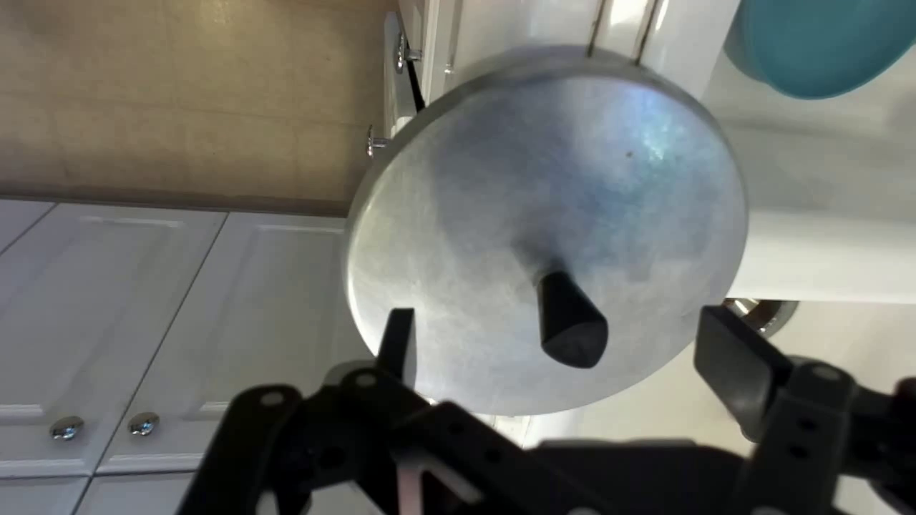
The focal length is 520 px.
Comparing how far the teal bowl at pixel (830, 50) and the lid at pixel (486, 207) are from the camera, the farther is the teal bowl.
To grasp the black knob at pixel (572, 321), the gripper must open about 2.1 cm.
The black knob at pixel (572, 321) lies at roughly 16.4 cm from the camera.
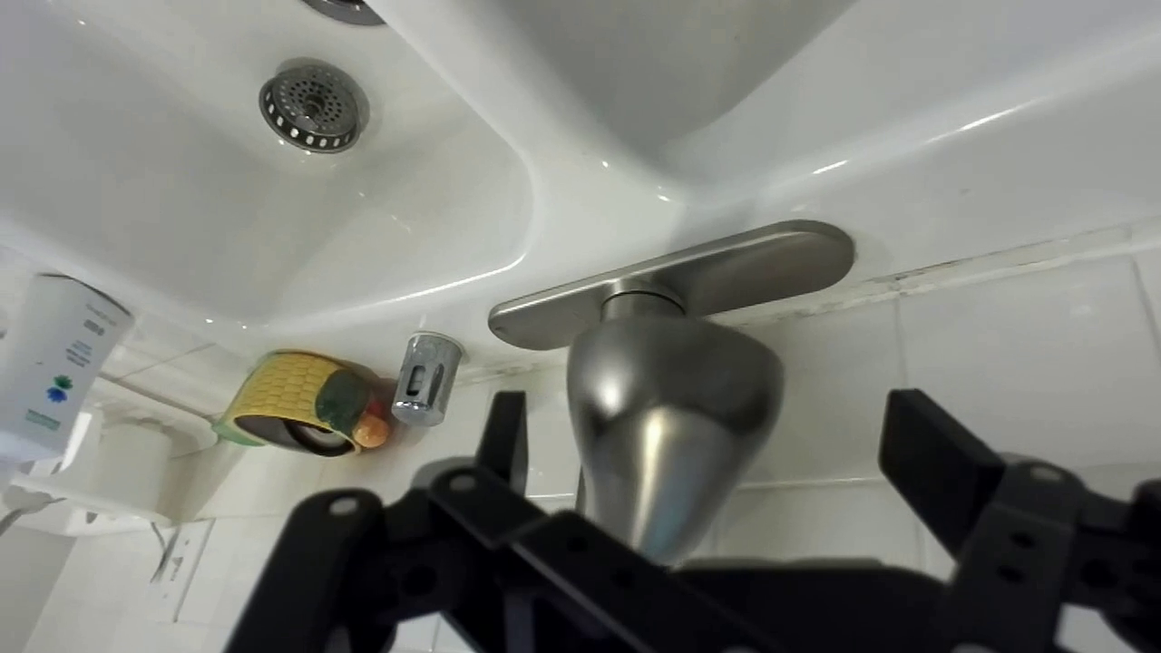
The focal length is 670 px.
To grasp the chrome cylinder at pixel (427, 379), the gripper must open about 4.1 cm.
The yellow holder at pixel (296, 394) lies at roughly 56.0 cm from the camera.
